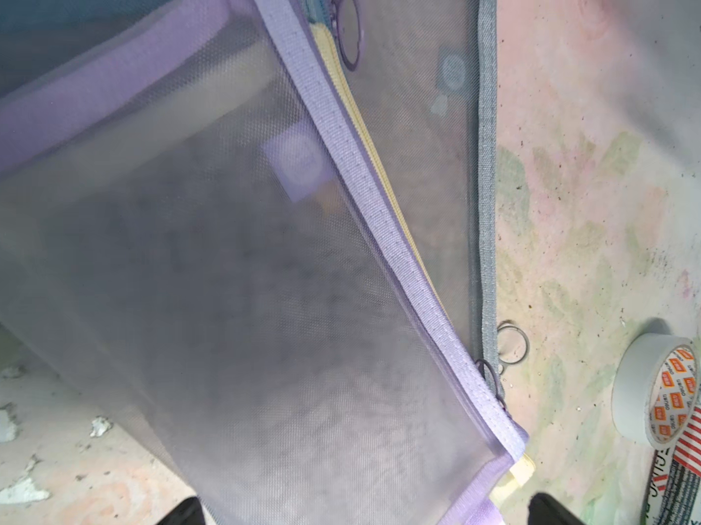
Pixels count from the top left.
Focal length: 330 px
TCP lateral offset to the tape roll seen at (646,366) = 230 mm right
remaining stroke from the fingertips to the tape roll seen at (646,366) = 160 mm
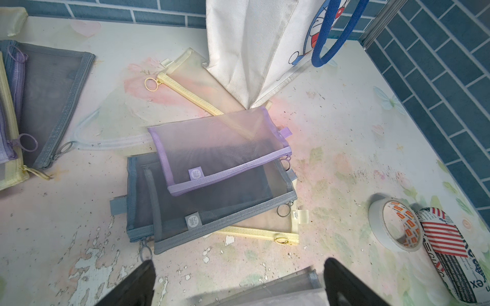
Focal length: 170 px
TCP lateral offset to the grey pouch seen at (57,69) = 326 mm left
remaining stroke from the fingertips to the purple pencil pouch seen at (208,149) = 229 mm
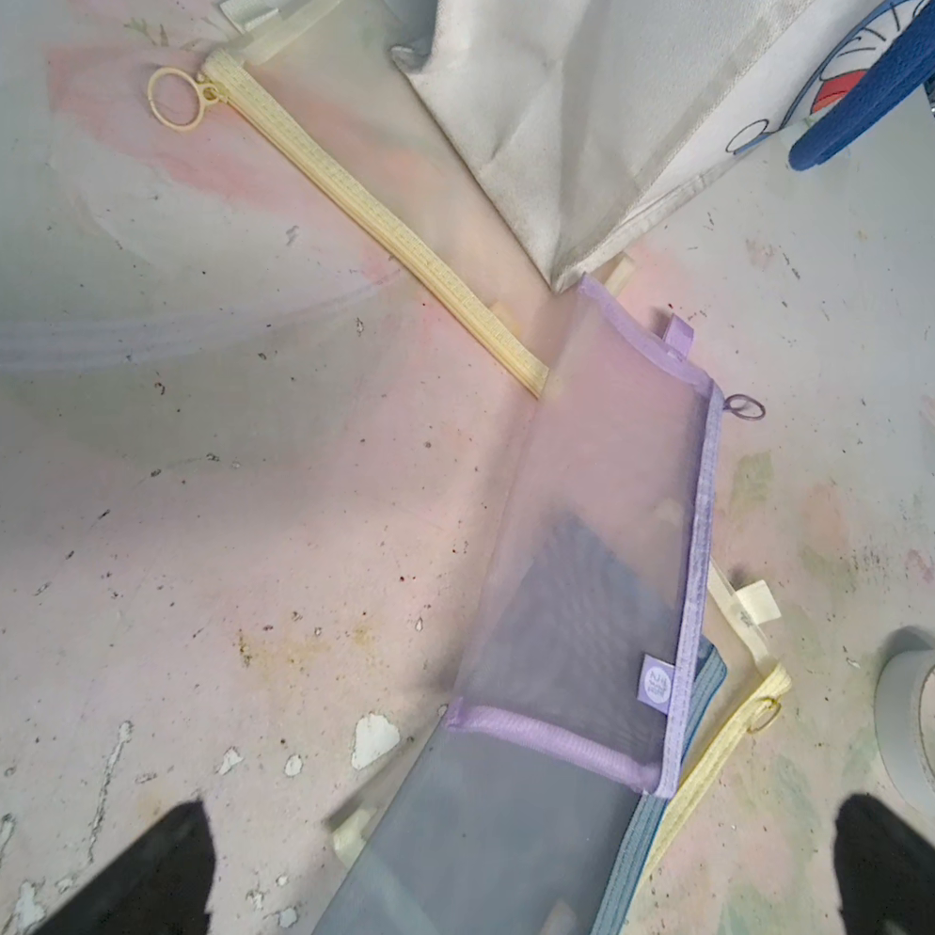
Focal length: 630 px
TCP lateral offset to the tape roll seen at (923,688) = 263 mm right
remaining stroke from the fingertips to the tape roll seen at (923,688) = 243 mm
